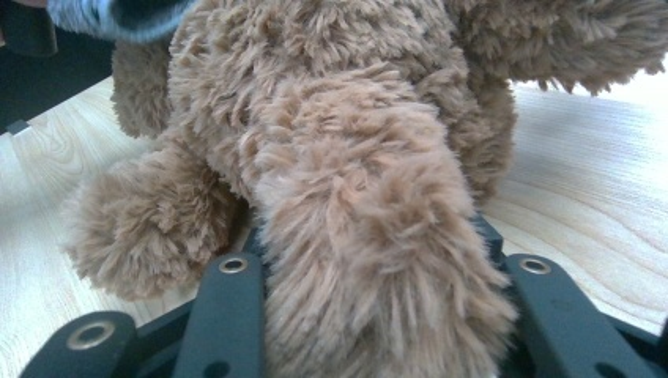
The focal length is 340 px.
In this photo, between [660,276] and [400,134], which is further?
[660,276]

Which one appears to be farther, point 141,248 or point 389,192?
point 141,248

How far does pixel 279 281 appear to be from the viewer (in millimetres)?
67

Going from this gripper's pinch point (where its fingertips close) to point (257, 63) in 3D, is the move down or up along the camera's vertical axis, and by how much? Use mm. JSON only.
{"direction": "up", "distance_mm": 40}

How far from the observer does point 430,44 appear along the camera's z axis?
3.65 inches

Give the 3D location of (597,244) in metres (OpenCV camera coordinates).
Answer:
(0.098, 0.021, 0.125)

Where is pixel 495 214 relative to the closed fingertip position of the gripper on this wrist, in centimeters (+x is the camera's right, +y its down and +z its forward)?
(6.1, 0.5, 3.4)

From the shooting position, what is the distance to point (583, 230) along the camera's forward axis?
13.1 centimetres

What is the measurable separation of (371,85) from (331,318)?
5.3cm

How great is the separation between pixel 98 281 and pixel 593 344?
0.472 ft

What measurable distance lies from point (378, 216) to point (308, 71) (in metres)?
0.046

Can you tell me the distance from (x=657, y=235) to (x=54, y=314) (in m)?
0.274

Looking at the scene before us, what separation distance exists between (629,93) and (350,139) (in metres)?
0.185

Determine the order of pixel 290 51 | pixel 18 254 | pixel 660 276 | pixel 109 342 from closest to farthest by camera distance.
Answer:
pixel 109 342, pixel 290 51, pixel 660 276, pixel 18 254

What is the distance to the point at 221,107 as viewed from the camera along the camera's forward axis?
0.098 m

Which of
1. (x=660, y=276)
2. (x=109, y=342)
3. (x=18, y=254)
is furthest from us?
(x=18, y=254)

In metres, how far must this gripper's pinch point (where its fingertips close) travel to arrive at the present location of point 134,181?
0.089

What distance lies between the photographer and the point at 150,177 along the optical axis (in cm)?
13.5

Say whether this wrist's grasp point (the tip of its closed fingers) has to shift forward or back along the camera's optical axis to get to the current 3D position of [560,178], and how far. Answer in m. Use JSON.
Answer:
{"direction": "forward", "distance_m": 0.038}

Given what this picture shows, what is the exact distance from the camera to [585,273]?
119 mm

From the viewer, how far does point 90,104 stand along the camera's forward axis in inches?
17.42

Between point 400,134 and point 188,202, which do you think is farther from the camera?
point 188,202

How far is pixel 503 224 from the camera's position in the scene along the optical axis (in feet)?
0.467

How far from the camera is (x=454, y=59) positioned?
0.098 m

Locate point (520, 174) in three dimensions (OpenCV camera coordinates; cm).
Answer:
(8.7, -0.7, 15.9)

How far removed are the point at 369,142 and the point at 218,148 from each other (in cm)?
5.3

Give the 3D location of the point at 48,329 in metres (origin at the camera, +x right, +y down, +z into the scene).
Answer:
(-0.144, 0.072, 0.172)
